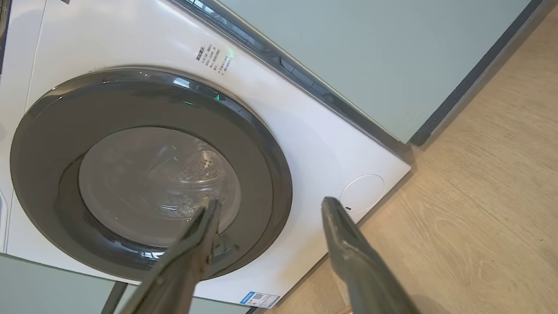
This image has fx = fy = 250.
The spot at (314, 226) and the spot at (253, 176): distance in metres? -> About 0.239m.
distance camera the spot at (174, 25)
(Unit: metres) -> Close to 0.368m.
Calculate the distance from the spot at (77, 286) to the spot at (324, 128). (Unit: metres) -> It comes to 0.700m.
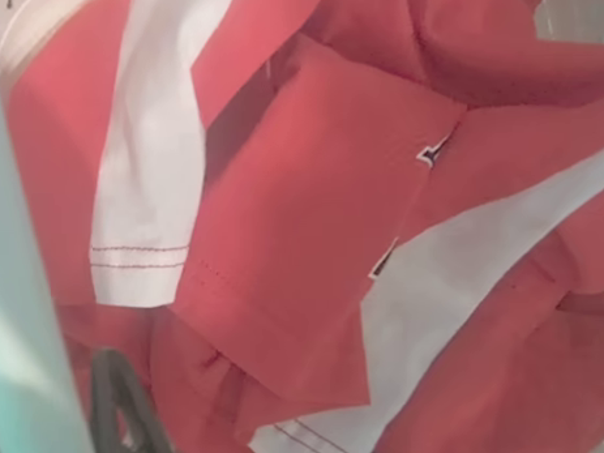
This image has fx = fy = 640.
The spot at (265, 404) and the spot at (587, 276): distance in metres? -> About 0.106m.
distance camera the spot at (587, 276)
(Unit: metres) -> Close to 0.228m.
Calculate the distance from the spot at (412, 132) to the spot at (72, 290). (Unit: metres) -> It comes to 0.103m.
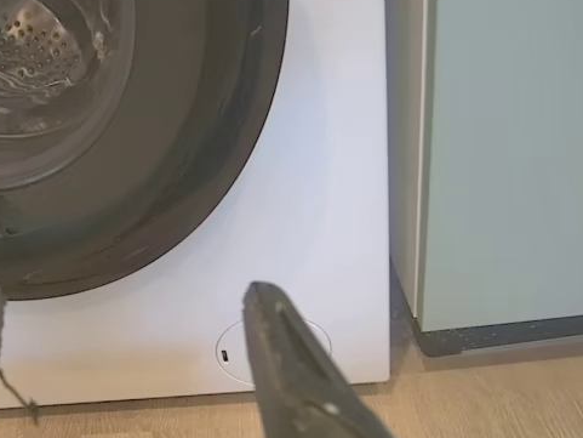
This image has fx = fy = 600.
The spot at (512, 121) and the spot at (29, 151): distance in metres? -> About 0.380m.
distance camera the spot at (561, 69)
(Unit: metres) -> Close to 0.497m.
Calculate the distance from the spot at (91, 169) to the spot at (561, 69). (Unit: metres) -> It comes to 0.354m.
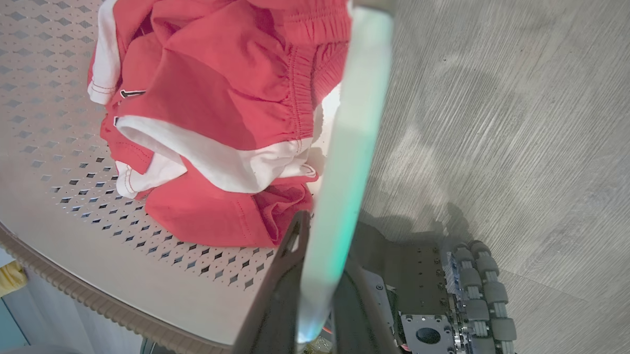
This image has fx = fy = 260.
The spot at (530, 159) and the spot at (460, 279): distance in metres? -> About 0.179m.
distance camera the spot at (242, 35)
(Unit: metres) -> Close to 0.164m.
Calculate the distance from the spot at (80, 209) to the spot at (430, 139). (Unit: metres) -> It comes to 0.375m.
